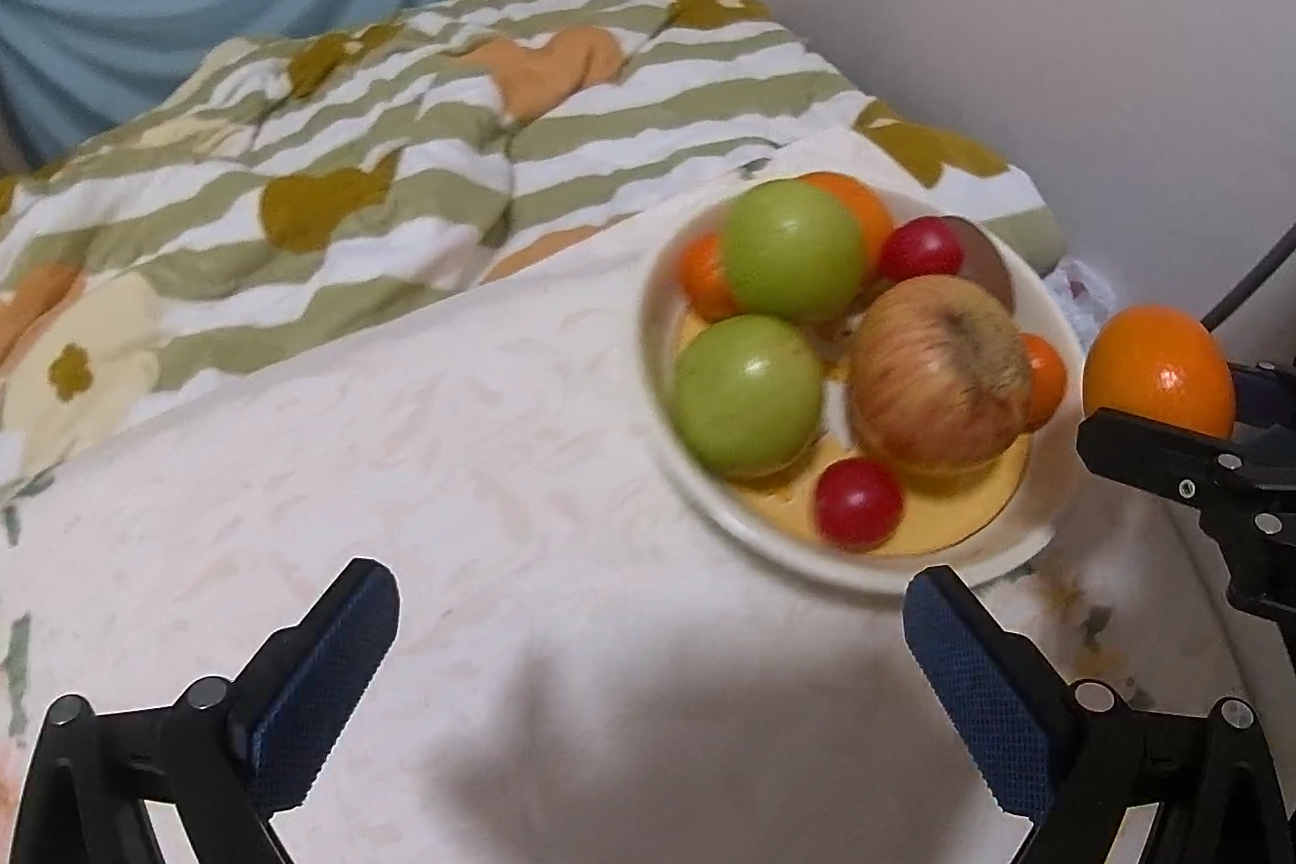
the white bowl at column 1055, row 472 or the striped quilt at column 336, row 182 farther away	striped quilt
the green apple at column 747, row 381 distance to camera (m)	0.19
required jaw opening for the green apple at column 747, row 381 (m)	0.05
